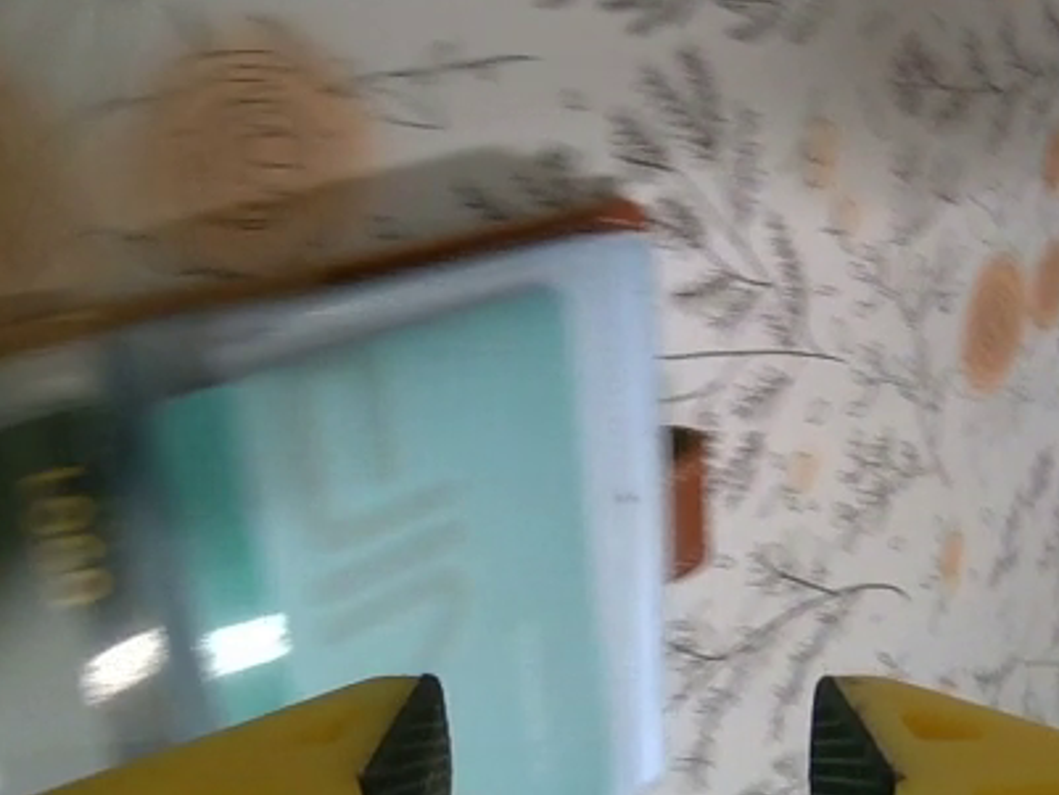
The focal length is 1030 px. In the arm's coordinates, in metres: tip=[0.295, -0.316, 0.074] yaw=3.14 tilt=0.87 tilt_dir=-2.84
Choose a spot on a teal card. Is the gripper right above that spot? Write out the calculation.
Teal card: pixel (394, 558)
Where the gripper would land: (337, 578)
Gap right in the picture ≈ 0.008 m
Gap up in the picture ≈ 0.000 m
Picture right, in the arm's axes = (cos(yaw), sin(yaw)) = (cos(3.14), sin(3.14)) = (-1.000, 0.002)
Picture up, in the arm's axes = (-sin(yaw), cos(yaw)) = (-0.002, -1.000)
Move = gap right × picture right + gap up × picture up = 0.008 × (-1.000, 0.002) + 0.000 × (-0.002, -1.000) = (-0.008, 0.000) m
New position = tip + move = (0.295, -0.316) + (-0.008, 0.000) = (0.287, -0.316) m
Distance to move = √((-0.008)² + 0.000²) = 0.008 m
Lined up (within 0.02 m)? 0.008 < 0.02, so yes
